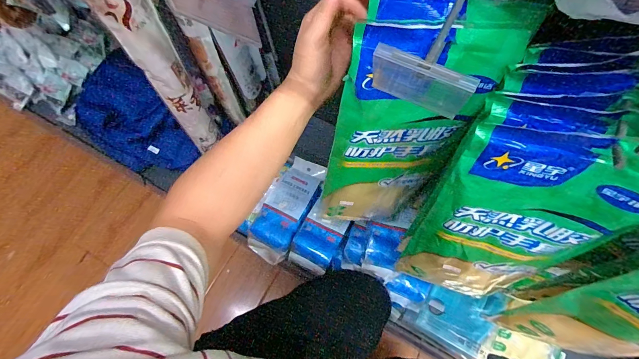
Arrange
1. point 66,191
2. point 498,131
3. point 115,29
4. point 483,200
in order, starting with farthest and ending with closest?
point 66,191 > point 115,29 > point 483,200 > point 498,131

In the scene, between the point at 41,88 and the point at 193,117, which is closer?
the point at 193,117

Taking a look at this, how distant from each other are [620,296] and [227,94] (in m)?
0.691

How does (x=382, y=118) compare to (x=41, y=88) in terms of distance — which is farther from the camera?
(x=41, y=88)

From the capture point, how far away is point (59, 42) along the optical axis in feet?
3.119

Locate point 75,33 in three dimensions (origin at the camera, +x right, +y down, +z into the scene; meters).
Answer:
(-0.731, -0.436, 0.932)

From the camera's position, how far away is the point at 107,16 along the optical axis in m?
0.406

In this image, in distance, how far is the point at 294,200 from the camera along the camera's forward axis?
0.698 m

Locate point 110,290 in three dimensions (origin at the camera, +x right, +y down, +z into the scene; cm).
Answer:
(-15.7, 8.4, 23.5)

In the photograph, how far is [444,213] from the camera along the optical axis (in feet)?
1.084

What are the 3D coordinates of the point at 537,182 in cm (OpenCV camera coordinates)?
(18.0, 0.2, 25.8)

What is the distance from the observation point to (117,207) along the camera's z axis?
99.3cm

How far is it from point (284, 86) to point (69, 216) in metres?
1.014

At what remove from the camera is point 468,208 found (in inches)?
11.94

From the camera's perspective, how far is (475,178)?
0.274m

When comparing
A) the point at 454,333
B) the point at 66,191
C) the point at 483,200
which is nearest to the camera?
the point at 483,200

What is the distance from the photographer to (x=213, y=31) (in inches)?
21.39

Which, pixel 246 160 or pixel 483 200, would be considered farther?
pixel 246 160

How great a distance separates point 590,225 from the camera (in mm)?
266

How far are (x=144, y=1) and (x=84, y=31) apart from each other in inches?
25.84

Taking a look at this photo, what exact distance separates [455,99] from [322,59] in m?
0.135

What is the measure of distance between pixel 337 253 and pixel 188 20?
51.6 cm

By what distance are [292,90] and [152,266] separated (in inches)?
8.46
